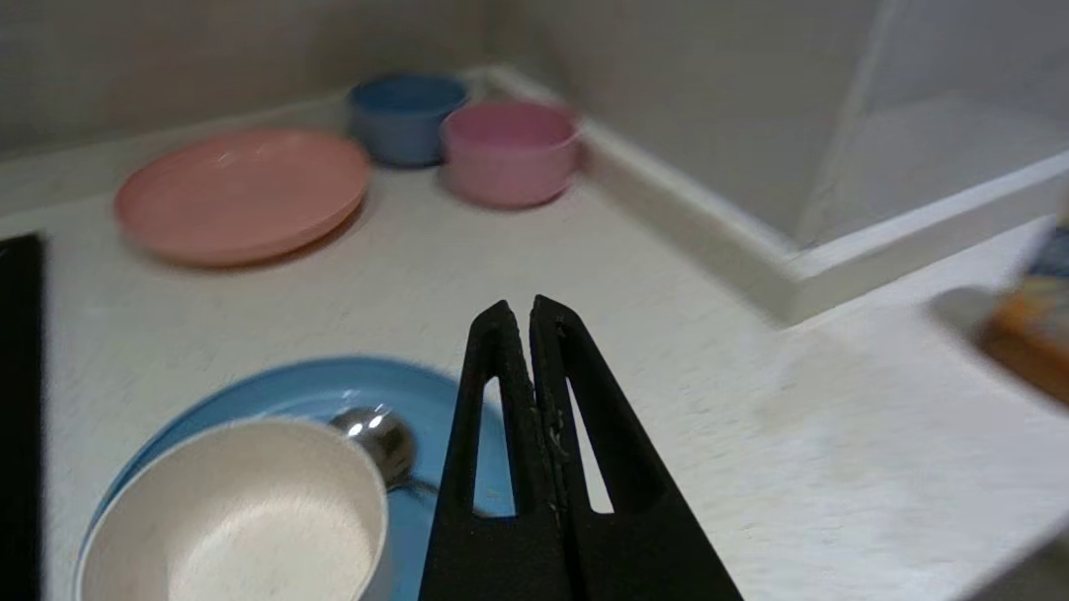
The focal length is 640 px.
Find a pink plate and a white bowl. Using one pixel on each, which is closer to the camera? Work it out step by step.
Pink plate: at (244, 194), depth ≈ 56.2 cm
White bowl: at (235, 554), depth ≈ 29.6 cm
Compare the depths: 29.6 < 56.2
Closer: white bowl
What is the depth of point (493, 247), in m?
0.530
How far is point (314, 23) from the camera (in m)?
0.646
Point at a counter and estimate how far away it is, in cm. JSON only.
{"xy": [743, 388], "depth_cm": 40.8}
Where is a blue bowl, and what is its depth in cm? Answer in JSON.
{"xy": [402, 116], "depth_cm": 58.5}
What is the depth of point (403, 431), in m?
0.343
